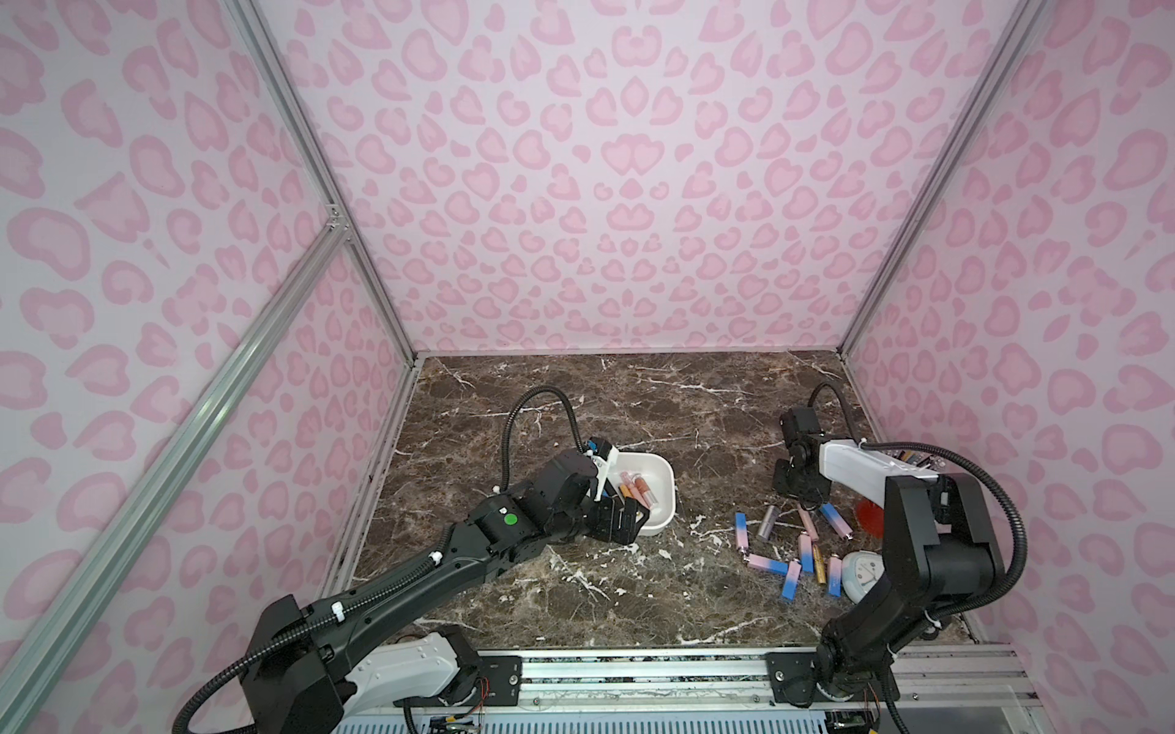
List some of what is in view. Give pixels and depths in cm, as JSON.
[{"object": "aluminium base rail", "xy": [955, 677], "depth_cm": 77.1}, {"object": "aluminium corner frame post", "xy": [317, 155], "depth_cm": 85.0}, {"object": "diagonal aluminium frame bar", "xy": [246, 355], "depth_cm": 68.9}]
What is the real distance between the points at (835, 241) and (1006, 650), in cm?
84.0
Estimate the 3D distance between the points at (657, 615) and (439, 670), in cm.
38.0
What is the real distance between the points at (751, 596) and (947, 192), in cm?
87.4
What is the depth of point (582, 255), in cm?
105.8
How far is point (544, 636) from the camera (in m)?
0.800
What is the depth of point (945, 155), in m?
0.867
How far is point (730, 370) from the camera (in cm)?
120.1
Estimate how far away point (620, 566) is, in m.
0.874
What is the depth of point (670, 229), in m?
1.013
